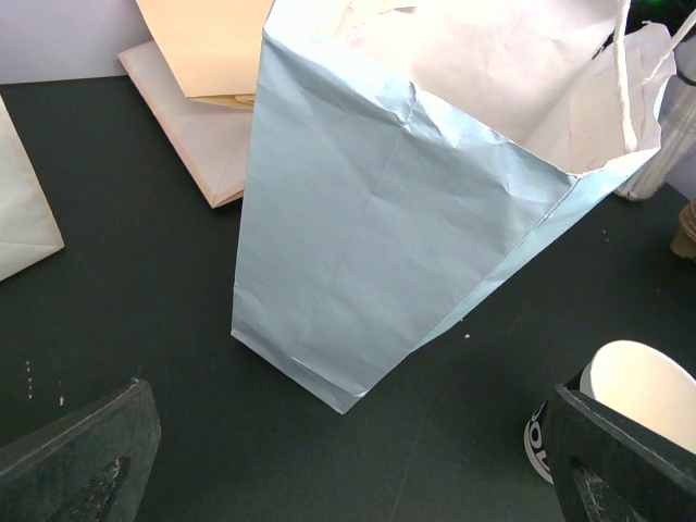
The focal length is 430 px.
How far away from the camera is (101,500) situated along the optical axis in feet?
0.260

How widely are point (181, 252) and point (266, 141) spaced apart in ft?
0.833

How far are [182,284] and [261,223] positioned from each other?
19.4 cm

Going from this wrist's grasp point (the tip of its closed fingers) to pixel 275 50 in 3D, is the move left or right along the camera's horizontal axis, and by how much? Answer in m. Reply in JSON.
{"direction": "left", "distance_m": 0.026}

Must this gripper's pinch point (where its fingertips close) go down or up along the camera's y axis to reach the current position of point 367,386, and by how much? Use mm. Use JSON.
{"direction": "down", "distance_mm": 47}

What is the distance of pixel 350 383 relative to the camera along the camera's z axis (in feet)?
0.938

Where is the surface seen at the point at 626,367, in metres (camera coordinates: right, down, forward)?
(0.195, 0.072, 0.297)

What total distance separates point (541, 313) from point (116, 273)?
1.349ft

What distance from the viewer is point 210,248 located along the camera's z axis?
40.6 cm

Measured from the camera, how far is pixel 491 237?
155mm

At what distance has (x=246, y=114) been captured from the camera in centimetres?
47.5

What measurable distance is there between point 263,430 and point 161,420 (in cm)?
7.3

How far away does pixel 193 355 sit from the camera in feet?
1.113

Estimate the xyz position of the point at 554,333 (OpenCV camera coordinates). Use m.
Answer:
(0.208, 0.070, 0.431)

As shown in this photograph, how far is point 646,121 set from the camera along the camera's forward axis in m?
0.176

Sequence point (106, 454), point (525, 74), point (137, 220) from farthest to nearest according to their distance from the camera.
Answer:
point (137, 220), point (525, 74), point (106, 454)

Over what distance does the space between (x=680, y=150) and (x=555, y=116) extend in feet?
1.299

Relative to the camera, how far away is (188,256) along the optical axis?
396mm

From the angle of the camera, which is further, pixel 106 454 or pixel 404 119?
pixel 404 119

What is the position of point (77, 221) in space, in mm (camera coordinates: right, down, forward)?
(-252, -40, 393)

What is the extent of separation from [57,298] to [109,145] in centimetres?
19.8

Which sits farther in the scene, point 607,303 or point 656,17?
point 607,303

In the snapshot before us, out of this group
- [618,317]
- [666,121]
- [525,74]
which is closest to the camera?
[525,74]

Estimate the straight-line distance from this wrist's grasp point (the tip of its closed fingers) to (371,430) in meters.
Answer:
0.257

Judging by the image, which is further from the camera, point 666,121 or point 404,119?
point 666,121

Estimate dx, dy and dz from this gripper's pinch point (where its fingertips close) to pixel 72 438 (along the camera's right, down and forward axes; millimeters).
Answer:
(-45, -5, -28)

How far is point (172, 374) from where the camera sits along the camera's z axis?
326 mm
